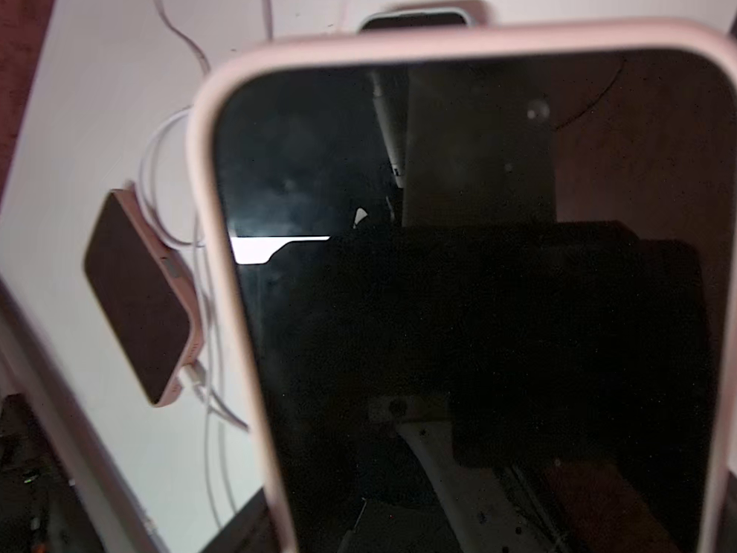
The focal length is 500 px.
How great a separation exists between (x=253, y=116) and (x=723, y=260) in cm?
6.4

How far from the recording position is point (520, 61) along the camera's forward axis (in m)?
0.058

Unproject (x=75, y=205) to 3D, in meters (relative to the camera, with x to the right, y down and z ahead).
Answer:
(-0.236, -0.060, 0.491)

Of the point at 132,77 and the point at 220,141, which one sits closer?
the point at 220,141

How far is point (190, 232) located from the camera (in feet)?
1.231

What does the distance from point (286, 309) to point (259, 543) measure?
3.6 centimetres

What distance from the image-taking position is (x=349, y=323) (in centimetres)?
7.6

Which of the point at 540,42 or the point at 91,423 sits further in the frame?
the point at 91,423

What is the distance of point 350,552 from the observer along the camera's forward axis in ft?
0.290

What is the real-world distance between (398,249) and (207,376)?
302 millimetres

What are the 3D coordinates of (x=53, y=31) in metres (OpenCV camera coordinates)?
(-0.287, -0.219, 0.537)

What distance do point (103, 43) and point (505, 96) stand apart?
1.625 ft

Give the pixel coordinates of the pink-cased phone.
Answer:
(468, 318)

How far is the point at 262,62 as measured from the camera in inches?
2.47

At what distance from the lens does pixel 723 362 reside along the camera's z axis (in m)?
0.062

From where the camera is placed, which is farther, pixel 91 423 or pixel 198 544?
pixel 91 423

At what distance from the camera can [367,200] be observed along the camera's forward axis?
0.228 feet

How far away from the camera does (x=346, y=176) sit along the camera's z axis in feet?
0.225
